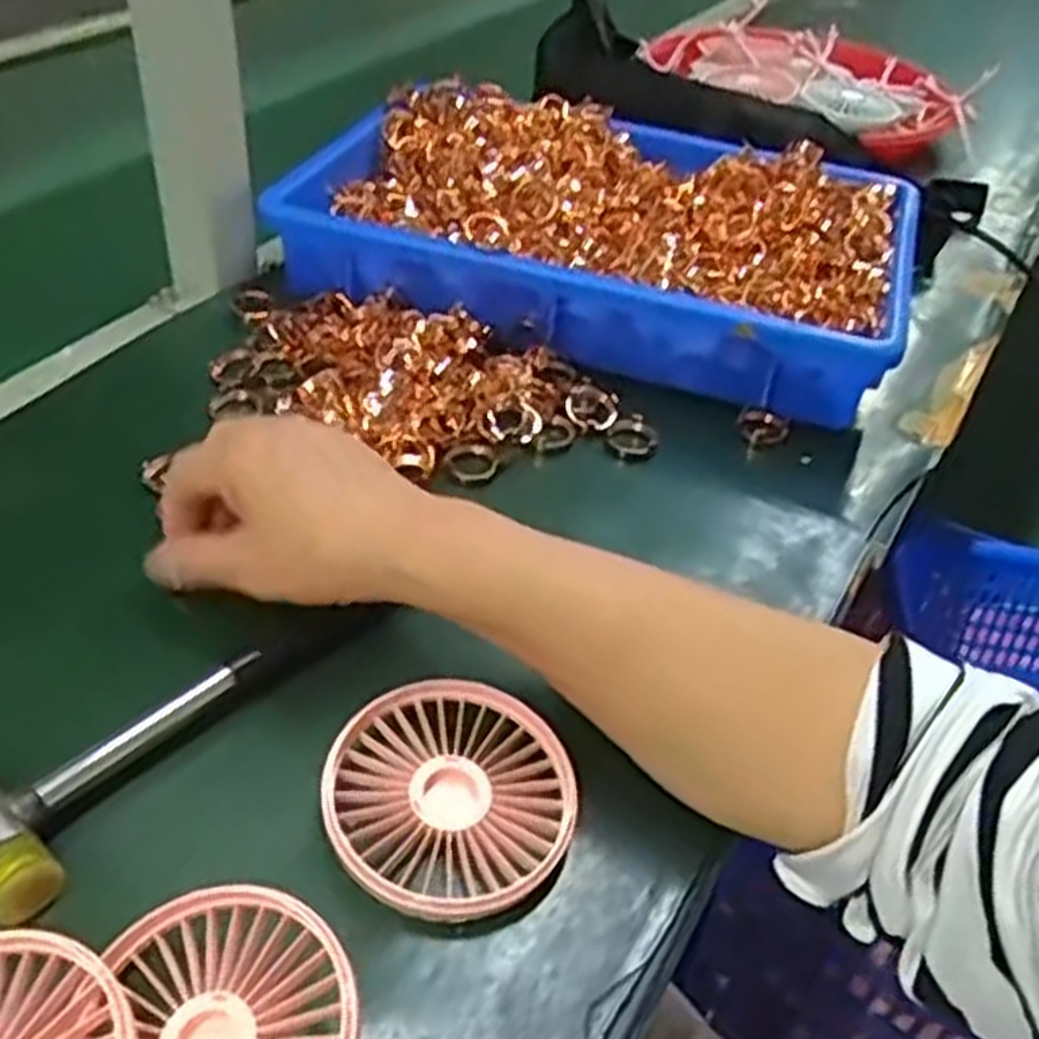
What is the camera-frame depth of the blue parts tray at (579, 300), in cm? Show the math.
Edge pixels: (258, 196), (904, 354)
Real size across the view ≈ 41.2 cm
Size in pixels = sqrt((904 - 258)^2 + (354 - 196)^2) = 665 px
Focal length ≈ 1030 px
Distance from the camera = focal length * real size / size in pixels = 1030 * 41.2 / 665 = 63.8 cm
